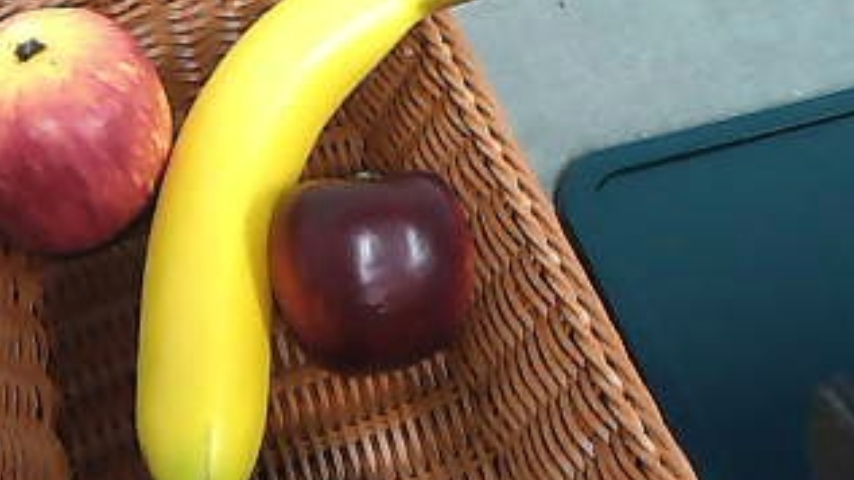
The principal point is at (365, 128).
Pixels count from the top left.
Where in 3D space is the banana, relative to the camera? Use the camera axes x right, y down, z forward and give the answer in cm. (-3.6, 2.1, 38.7)
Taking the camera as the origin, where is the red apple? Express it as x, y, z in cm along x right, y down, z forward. (-9.3, 0.0, 36.8)
